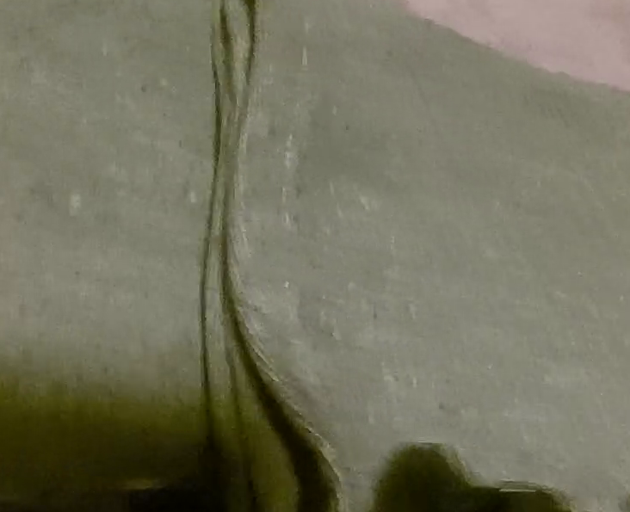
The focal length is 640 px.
Q1. Depth of the spot at pixel (65,311) from the viewer?
A1. roughly 12.9 cm

Q2. Depth of the spot at pixel (379,132) from the viewer?
A2. roughly 18.6 cm

Q3. Depth of the spot at pixel (107,294) from the viewer?
A3. roughly 13.4 cm

Q4. Depth of the spot at pixel (248,151) from the viewer?
A4. roughly 15.9 cm

Q5. Depth of the spot at pixel (54,324) from the viewer?
A5. roughly 12.7 cm

Q6. Depth of the spot at pixel (628,8) from the viewer?
A6. roughly 41.9 cm

